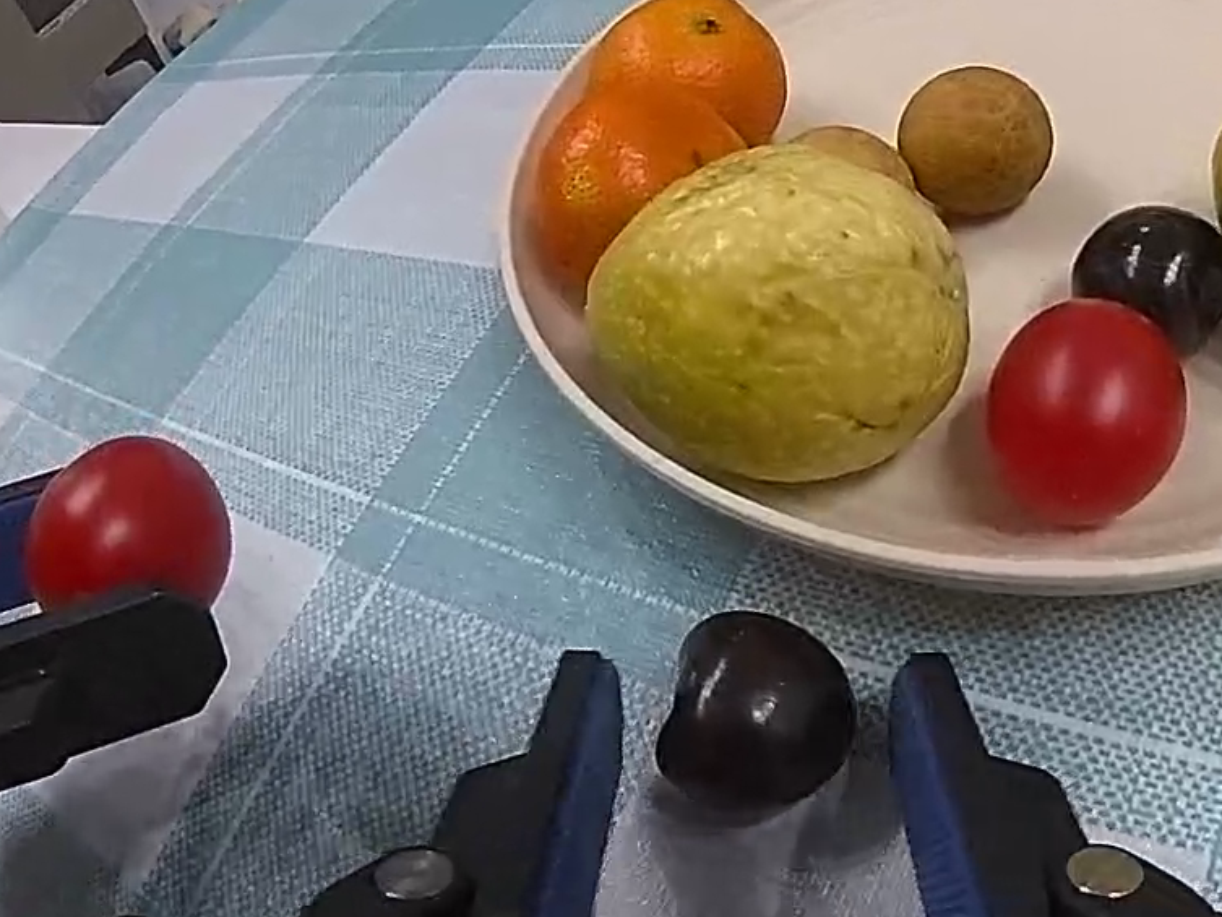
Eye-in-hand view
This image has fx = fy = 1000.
1. Tell me the width of the dark plum at (753, 729) in the real world. Don't guess: give "not visible" if it isn't shown.
0.025 m
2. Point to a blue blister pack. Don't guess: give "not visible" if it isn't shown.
not visible
3. Find the depth of the red tomato at (1084, 409). Don't guess: give "not visible" if it isn't shown.
0.127 m
